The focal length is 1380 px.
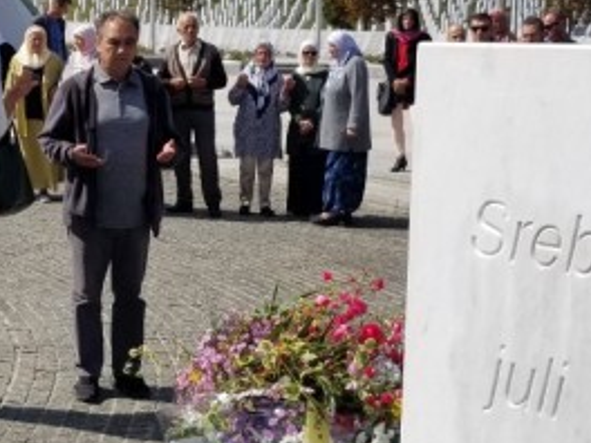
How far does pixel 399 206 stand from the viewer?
14.0 metres

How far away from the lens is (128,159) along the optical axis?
647cm

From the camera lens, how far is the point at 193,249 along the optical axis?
1098 cm

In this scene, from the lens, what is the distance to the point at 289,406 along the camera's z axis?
13.2ft

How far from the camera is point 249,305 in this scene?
349 inches

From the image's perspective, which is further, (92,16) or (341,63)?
(92,16)

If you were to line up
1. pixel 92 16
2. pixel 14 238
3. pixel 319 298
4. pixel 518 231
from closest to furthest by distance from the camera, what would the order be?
1. pixel 518 231
2. pixel 319 298
3. pixel 14 238
4. pixel 92 16

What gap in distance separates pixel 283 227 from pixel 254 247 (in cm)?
131

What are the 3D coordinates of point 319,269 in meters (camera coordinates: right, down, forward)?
(0.17, 0.36, 10.37)

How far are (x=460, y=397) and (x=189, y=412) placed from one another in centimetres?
137

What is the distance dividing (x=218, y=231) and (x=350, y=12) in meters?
30.0

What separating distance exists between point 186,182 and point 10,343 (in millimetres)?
5546

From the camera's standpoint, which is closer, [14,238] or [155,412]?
[155,412]

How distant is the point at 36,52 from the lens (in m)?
11.0

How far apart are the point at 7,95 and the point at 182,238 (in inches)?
204

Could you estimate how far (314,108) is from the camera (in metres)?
12.9

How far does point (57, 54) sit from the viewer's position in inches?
536

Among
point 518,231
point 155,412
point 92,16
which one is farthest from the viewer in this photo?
point 92,16

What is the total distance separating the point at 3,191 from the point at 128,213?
71 centimetres

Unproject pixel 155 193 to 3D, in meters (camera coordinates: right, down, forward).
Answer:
(-0.67, -0.13, 6.57)

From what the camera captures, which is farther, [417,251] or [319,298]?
[319,298]

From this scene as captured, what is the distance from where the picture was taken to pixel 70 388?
21.8 feet

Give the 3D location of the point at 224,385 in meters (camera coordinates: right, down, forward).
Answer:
(-0.21, 0.50, 4.18)
